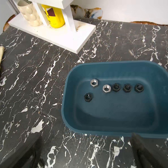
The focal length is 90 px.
- fingers to the teal storage box near (123, 128) forward along the approach axis: 4.1 in
- the teal storage box near (123, 128) lateral side vs the fingertips: right
